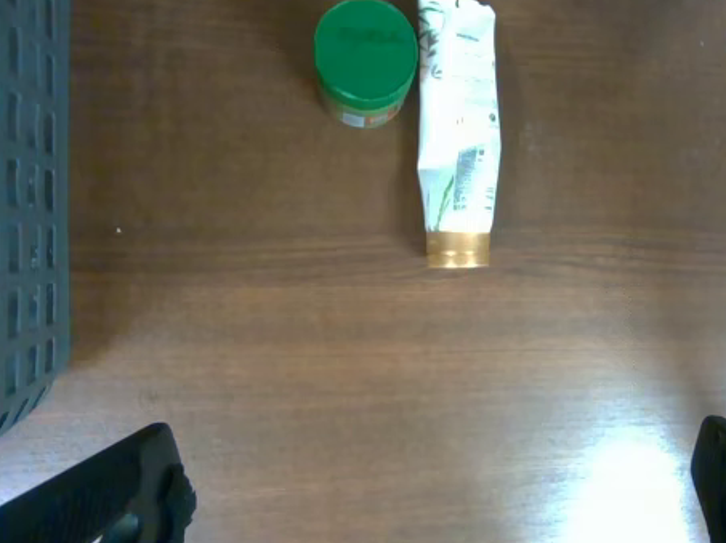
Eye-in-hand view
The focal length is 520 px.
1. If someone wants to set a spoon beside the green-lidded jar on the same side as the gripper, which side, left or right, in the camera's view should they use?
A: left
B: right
B
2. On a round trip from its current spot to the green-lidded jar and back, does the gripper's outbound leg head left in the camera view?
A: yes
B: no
A
